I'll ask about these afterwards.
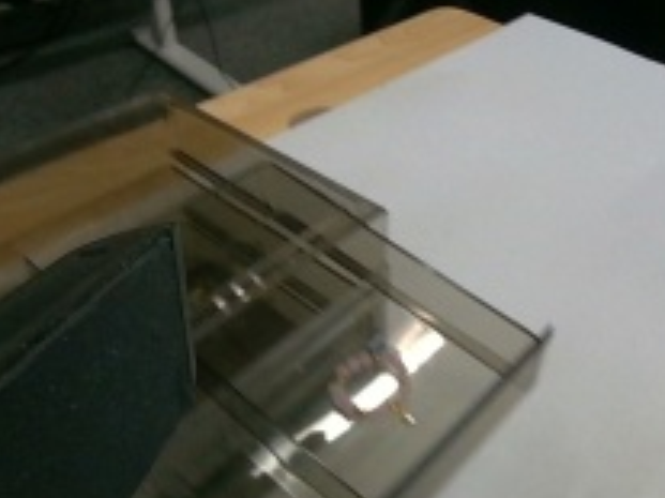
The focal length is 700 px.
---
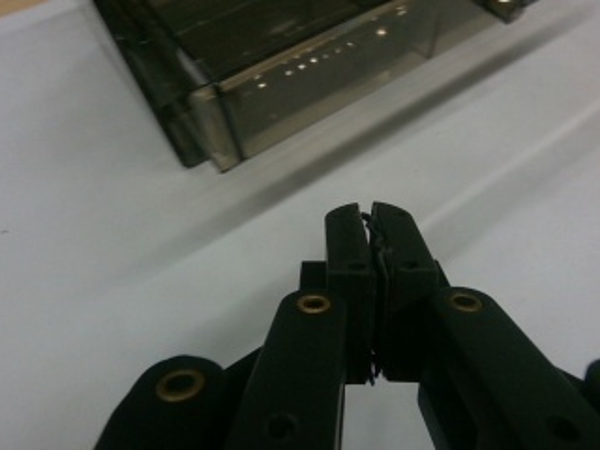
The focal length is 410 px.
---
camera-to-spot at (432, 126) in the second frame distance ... 210 millimeters
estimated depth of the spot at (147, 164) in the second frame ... 217 millimeters
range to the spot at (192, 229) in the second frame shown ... 193 millimeters
